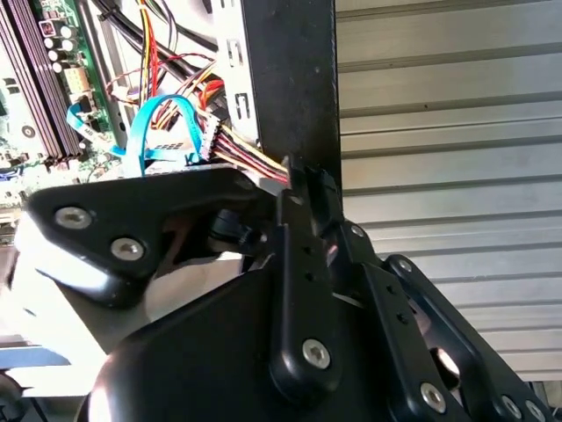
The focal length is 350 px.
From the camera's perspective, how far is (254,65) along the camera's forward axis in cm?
14.0

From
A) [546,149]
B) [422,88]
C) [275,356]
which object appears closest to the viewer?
[275,356]

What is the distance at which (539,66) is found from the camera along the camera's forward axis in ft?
0.969

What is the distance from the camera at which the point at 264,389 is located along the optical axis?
6.2 cm

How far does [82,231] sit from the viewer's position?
0.229 feet

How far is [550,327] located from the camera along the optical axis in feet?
1.398

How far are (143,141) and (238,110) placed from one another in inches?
1.73

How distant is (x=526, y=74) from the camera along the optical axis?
298 mm

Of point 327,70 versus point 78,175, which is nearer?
point 327,70

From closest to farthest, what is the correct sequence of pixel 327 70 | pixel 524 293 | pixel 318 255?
pixel 318 255 → pixel 327 70 → pixel 524 293

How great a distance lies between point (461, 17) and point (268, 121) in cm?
23.5

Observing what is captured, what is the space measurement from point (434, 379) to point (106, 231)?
7.6cm

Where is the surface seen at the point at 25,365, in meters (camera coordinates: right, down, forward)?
(-0.356, 0.219, 0.482)

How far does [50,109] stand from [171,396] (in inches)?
12.94

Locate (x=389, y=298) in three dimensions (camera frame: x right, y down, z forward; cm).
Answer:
(2.9, 2.4, 9.1)

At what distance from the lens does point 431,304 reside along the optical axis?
0.108 metres

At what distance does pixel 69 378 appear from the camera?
0.492 m

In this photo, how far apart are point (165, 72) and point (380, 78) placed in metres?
0.182

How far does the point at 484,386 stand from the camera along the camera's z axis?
0.276 feet

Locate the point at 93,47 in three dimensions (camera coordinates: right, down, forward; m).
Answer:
(-0.156, -0.135, 0.288)

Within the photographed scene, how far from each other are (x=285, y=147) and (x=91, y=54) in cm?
23.4

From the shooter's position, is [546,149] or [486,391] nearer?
[486,391]

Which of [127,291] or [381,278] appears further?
[381,278]
